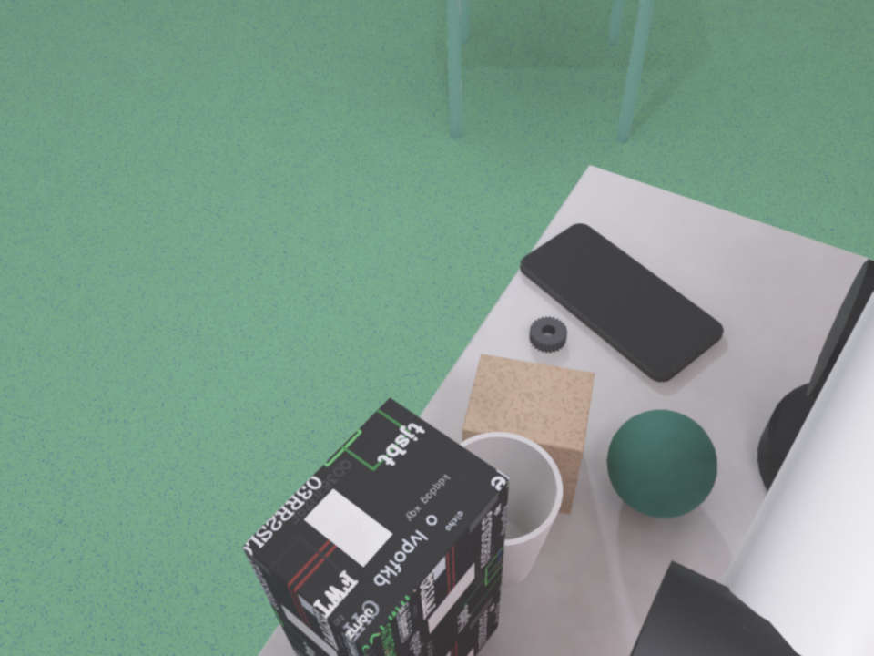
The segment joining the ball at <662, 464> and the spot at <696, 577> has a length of 23.7 cm.
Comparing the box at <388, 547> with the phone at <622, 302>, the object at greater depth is the phone.
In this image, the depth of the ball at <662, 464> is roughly 49.9 cm.
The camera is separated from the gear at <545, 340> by 62.3 cm.
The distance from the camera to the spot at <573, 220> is 71.3 cm.
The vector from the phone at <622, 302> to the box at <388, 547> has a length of 35.8 cm.
